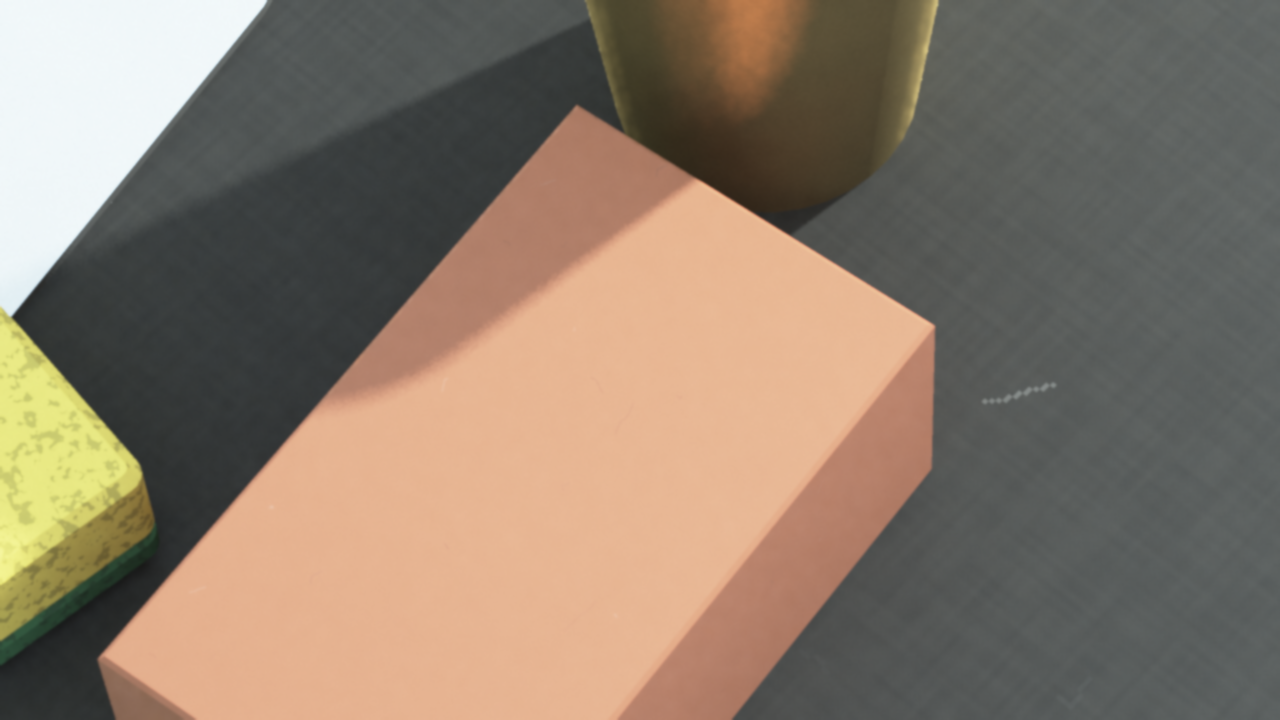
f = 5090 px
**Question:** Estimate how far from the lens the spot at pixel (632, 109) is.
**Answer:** 81.5 centimetres

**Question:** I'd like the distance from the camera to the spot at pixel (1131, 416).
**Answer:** 80.6 centimetres

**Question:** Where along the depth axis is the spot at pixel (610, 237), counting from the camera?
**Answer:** 77.0 centimetres

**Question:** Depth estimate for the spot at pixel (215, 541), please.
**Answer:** 74.8 centimetres

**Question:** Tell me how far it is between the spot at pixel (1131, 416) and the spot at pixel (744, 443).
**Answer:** 8.2 centimetres

